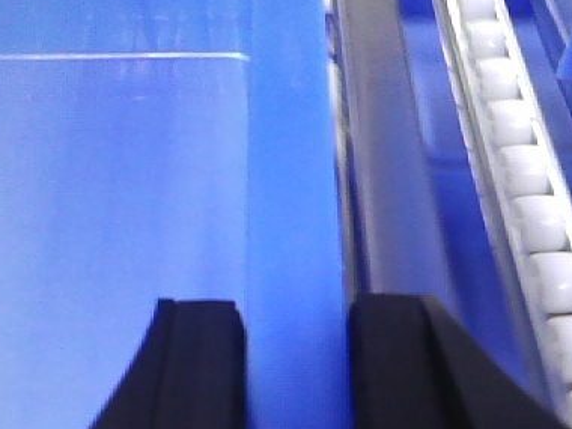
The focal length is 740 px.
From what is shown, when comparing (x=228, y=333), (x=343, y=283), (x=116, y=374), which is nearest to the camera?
(x=228, y=333)

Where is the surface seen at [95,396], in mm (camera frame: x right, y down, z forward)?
(-66, 63, 267)

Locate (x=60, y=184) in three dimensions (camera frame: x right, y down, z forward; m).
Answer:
(-0.092, -0.012, 0.306)

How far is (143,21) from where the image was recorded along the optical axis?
313 millimetres

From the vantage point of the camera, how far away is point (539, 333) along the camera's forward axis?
14.55 inches

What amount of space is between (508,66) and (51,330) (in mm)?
328

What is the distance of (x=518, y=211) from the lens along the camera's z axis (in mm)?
409

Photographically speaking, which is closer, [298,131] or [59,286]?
[298,131]

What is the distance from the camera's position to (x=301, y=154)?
16.2 cm

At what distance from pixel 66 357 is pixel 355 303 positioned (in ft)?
0.620

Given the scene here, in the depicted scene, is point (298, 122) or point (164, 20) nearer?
point (298, 122)

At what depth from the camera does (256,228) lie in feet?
0.493

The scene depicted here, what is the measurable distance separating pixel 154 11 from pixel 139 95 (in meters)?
0.038

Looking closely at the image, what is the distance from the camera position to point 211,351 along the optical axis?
0.099m

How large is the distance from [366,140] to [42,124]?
0.140m

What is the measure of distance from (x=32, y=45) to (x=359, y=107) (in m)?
0.148

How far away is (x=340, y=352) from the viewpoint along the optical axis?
0.120 meters

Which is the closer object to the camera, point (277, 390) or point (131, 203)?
point (277, 390)

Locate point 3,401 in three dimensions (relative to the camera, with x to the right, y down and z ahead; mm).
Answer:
(-99, 65, 269)

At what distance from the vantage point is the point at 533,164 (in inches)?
16.87

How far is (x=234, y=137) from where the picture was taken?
31.4 centimetres

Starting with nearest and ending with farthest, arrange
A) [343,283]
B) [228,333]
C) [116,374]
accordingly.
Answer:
[228,333], [343,283], [116,374]

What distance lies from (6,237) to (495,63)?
1.054ft
